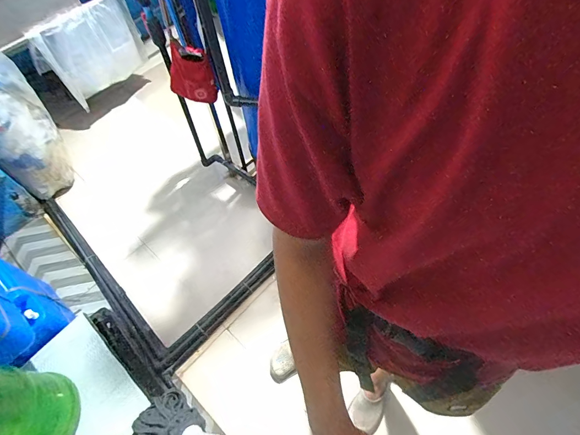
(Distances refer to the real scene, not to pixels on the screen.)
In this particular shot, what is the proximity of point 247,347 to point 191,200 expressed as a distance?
31.92 inches

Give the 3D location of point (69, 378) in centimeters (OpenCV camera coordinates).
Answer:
(-71.9, 52.2, 108.2)

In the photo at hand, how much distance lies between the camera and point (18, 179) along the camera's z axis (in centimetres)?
164.1

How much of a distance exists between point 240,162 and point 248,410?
113.0 cm

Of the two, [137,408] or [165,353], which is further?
[165,353]

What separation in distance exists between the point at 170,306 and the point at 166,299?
41 millimetres

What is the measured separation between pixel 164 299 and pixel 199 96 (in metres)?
0.908

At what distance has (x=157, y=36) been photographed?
1296 millimetres

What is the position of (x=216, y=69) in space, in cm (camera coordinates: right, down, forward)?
(-28.0, -56.2, 126.7)

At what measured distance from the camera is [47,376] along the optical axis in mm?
1036

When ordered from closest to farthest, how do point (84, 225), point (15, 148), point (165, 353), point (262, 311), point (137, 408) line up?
1. point (137, 408)
2. point (165, 353)
3. point (262, 311)
4. point (15, 148)
5. point (84, 225)

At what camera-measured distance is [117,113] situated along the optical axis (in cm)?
254.3

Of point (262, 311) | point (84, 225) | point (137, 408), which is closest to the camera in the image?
point (137, 408)

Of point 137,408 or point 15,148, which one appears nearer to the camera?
point 137,408

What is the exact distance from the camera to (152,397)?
105.2cm

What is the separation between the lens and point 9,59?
170.5 cm

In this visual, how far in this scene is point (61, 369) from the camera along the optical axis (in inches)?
43.12

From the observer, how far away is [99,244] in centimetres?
234.0

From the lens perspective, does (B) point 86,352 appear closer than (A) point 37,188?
Yes

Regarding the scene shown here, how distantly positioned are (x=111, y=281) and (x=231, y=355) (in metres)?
0.647

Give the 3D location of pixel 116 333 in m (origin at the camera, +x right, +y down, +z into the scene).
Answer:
(-0.655, 0.436, 1.253)

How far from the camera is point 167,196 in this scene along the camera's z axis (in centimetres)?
177.0

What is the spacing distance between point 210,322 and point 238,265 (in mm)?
393
